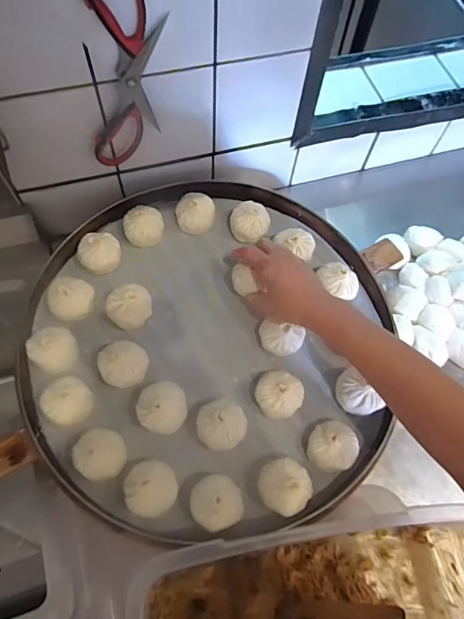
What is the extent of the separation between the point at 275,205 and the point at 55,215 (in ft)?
1.154

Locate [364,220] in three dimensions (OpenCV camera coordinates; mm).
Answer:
(245, -166, 799)

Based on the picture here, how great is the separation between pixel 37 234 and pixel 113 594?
516mm

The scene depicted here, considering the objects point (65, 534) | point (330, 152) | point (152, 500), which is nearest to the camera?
point (152, 500)

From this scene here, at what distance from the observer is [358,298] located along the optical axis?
2.114ft

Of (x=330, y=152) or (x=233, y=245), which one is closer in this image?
(x=233, y=245)

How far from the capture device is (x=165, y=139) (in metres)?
0.664

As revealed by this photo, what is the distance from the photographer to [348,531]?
0.564 m

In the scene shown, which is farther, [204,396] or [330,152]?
[330,152]

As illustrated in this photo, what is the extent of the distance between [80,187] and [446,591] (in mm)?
770

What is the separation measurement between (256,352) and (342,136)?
1.315ft

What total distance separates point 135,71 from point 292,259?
28.8 centimetres

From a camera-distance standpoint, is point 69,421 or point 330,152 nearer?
point 69,421

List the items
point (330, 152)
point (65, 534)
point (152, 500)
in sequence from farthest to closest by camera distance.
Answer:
point (330, 152) > point (65, 534) > point (152, 500)

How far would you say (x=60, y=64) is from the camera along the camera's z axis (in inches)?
19.48

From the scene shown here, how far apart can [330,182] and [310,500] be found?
0.577 metres

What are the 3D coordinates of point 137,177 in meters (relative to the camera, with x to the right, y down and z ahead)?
(-0.153, -0.214, 0.697)

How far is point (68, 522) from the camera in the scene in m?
0.573

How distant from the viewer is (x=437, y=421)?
391 mm

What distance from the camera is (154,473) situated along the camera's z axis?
486 mm

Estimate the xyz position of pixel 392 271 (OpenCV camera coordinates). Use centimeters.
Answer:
(27.0, -6.4, 72.7)

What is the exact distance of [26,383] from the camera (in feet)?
1.781

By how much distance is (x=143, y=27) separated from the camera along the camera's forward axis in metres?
0.466
